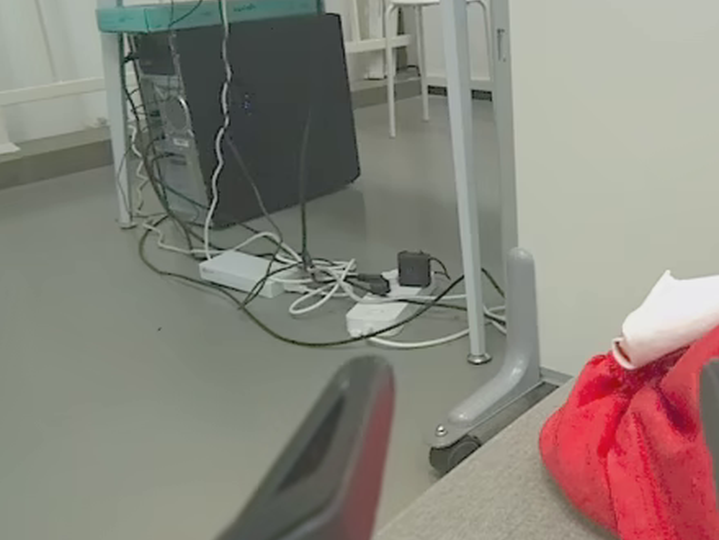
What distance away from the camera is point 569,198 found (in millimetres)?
933

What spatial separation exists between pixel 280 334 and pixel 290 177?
75.2cm

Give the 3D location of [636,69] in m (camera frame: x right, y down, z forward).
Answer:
(0.288, -0.213, 0.815)

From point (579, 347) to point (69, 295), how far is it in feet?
3.871

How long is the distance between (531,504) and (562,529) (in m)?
0.025

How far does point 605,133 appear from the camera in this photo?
0.867 metres

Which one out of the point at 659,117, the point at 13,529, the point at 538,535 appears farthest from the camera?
the point at 13,529

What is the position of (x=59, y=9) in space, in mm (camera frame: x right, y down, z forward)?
(-862, -773, 2737)

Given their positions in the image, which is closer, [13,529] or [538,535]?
[538,535]

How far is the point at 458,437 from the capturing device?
99.7 cm

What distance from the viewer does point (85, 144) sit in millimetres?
2821

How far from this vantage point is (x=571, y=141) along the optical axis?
90.5 centimetres

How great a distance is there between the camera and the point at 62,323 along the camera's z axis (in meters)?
1.668

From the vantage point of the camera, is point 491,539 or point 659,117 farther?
point 659,117

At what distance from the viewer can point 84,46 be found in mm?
2801

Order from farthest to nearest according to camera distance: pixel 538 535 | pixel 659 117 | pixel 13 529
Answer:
1. pixel 13 529
2. pixel 659 117
3. pixel 538 535

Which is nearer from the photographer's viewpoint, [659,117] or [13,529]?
[659,117]

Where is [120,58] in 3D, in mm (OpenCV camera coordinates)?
(-504, -462, 1984)

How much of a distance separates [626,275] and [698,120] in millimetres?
207

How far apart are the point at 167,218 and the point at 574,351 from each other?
1.424 m

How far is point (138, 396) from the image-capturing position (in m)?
1.346

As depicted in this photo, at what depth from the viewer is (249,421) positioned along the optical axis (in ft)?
3.939

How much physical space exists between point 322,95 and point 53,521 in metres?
1.352
